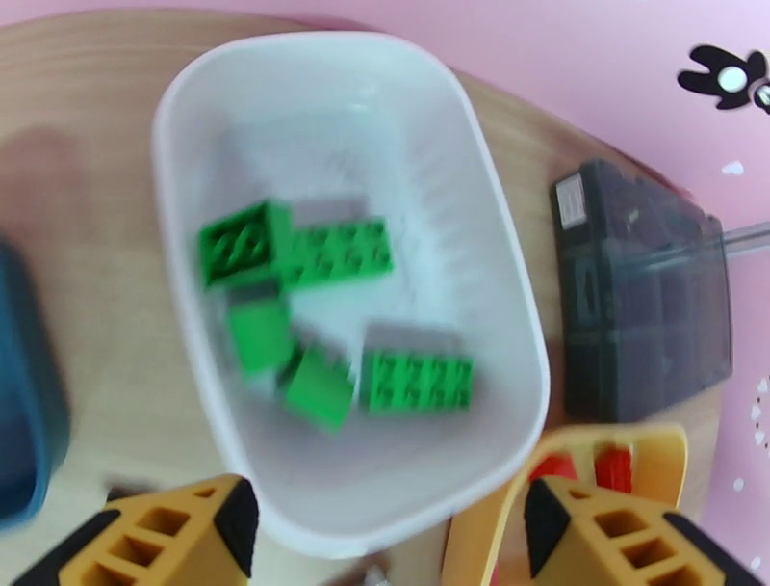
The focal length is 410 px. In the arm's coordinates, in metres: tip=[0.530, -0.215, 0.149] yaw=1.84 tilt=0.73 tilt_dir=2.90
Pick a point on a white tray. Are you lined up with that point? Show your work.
White tray: at (414, 125)
Spot straight below the gripper: (294, 422)
Gap right in the image ~ 0.062 m
Gap up in the image ~ 0.177 m
Image right, in the arm's axes = (cos(yaw), sin(yaw)) = (cos(1.84), sin(1.84)) = (-0.266, 0.964)
Image up, in the arm's axes = (-sin(yaw), cos(yaw)) = (-0.964, -0.266)
Move = gap right * image right + gap up * image up = 0.062 * (-0.266, 0.964) + 0.177 * (-0.964, -0.266) = (-0.187, 0.013) m
Goal = tip + move = (0.530, -0.215) + (-0.187, 0.013) = (0.343, -0.202) m
Length of the move = sqrt((-0.187)**2 + 0.013**2) = 0.187 m
Lined up (within 0.02 m)? 0.187 >= 0.02, so no
